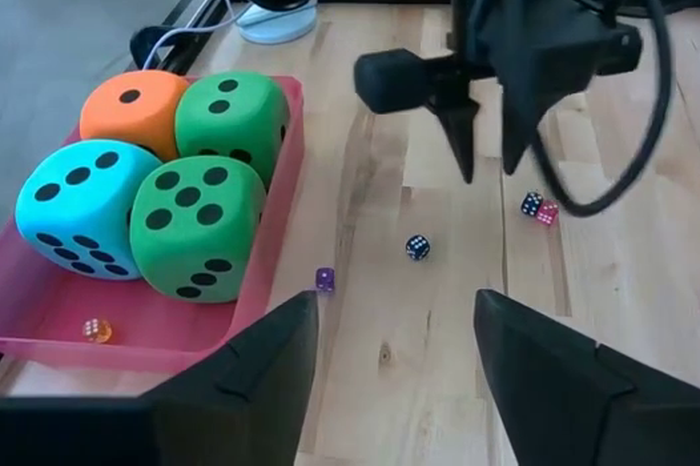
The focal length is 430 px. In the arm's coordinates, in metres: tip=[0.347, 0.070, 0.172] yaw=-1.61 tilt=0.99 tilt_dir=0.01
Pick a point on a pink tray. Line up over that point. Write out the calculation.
Pink tray: pixel (11, 321)
Going straight down, the gripper lands at: (401, 447)
Offset right in the picture ≈ -0.276 m
Offset up in the picture ≈ 0.081 m
Picture right, in the arm's axes = (cos(yaw), sin(yaw)) = (cos(-1.61), sin(-1.61)) = (-0.039, -0.999)
Picture up, in the arm's axes = (-sin(yaw), cos(yaw)) = (0.999, -0.039)
Move = offset right · picture right + offset up · picture up = -0.276 · (-0.039, -0.999) + 0.081 · (0.999, -0.039) = (0.092, 0.273) m
Goal = tip + move = (0.347, 0.070) + (0.092, 0.273) = (0.439, 0.343) m
Length of the move = √(0.092² + 0.273²) = 0.288 m
Lined up before moving (within 0.02 m)? 0.288 ≥ 0.02, so no
